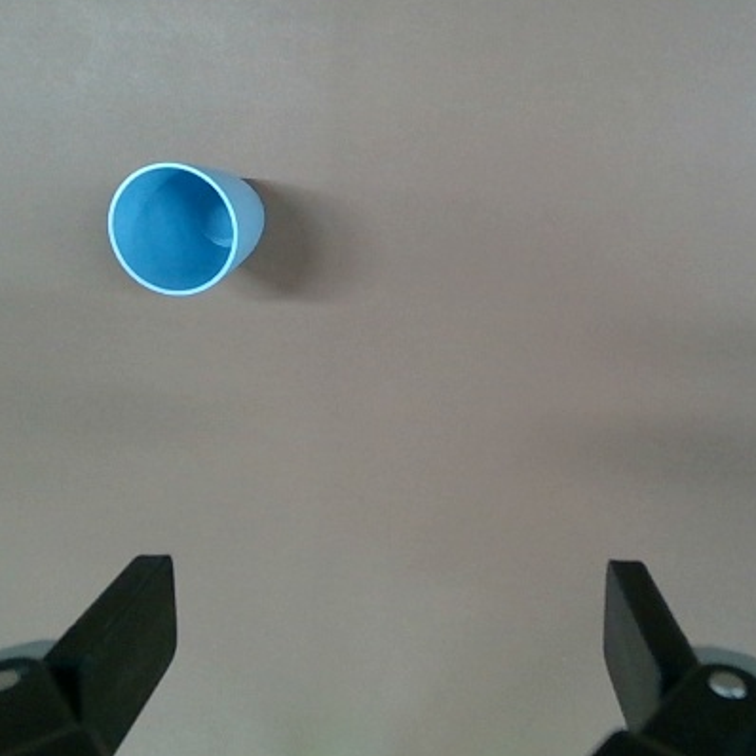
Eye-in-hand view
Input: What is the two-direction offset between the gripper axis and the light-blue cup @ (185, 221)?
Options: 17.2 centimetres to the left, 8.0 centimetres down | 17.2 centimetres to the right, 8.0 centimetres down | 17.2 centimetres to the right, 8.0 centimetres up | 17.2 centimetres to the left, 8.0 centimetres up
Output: 17.2 centimetres to the left, 8.0 centimetres up
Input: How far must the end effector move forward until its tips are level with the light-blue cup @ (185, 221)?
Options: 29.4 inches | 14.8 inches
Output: 14.8 inches
